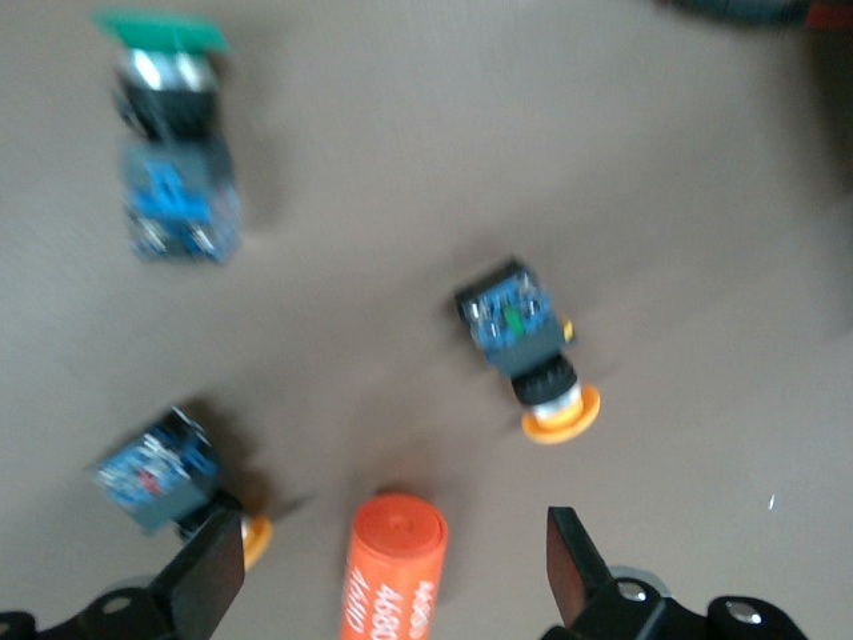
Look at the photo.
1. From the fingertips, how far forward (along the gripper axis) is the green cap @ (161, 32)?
approximately 1.3 cm
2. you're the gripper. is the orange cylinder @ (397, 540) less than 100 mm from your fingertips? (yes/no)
yes
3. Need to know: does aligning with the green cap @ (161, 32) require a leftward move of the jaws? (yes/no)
yes
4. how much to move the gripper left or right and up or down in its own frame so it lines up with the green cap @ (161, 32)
left 7.5 cm, up 15.5 cm
